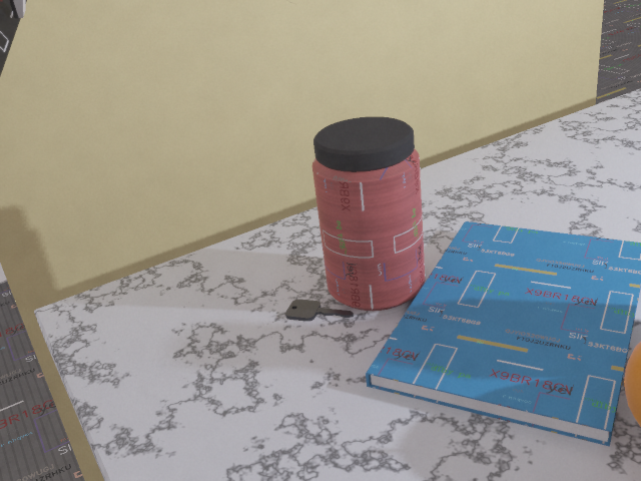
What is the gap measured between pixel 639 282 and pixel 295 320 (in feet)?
0.796

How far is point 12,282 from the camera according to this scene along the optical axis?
2.252 ft

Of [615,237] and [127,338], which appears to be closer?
[127,338]

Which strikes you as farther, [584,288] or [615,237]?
[615,237]

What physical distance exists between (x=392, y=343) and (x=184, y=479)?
15.4cm

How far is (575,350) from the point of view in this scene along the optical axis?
424 millimetres

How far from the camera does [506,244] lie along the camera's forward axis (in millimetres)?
545

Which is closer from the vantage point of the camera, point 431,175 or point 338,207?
point 338,207

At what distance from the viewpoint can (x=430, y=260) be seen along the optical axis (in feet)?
1.832

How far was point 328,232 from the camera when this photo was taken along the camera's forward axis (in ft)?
1.593

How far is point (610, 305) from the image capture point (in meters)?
0.460

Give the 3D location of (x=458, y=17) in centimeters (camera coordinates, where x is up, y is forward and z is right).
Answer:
(27.5, 85.3, 17.0)

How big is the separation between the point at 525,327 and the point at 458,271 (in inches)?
3.22

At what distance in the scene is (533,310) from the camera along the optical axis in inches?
18.30

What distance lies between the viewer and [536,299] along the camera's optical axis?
0.476m

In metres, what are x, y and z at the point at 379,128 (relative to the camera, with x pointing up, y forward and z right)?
(0.077, 0.475, 0.040)

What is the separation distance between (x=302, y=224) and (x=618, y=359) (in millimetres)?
310
